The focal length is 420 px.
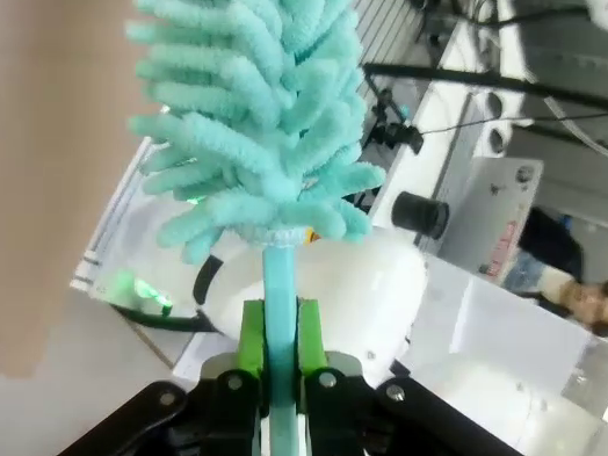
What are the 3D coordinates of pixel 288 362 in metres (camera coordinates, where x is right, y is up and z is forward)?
(-0.005, -0.044, 0.134)

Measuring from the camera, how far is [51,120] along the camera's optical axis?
1.115 ft

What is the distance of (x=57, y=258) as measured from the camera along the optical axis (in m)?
0.387

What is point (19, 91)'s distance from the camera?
0.993 ft

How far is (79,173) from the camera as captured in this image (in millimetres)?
382

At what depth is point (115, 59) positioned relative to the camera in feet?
1.216

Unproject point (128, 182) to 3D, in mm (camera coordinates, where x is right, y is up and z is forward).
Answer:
(-192, 49, 431)

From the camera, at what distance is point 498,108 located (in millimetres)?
1020

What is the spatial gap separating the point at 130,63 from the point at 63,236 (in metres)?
0.193

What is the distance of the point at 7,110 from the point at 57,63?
2.56 inches

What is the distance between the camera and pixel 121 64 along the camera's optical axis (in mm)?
377

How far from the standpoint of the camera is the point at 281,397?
133 millimetres

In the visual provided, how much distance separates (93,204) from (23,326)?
0.156 m

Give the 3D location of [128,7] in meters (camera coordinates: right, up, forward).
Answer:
(-0.174, 0.223, 0.358)

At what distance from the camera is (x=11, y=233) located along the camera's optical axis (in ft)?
1.110
